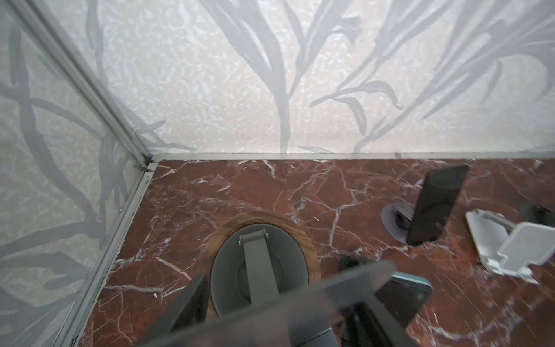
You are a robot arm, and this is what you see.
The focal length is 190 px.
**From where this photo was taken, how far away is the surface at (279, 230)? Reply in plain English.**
That's 15.4 centimetres.

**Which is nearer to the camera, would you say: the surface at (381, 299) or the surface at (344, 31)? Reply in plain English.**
The surface at (381, 299) is closest.

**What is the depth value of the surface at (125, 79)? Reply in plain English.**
Estimated at 39.2 centimetres.

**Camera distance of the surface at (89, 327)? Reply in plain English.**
It's 31.0 centimetres away.

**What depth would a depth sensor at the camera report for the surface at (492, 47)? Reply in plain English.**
It's about 35.8 centimetres away.

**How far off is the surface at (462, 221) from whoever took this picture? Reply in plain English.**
The surface at (462, 221) sits about 41.2 centimetres away.

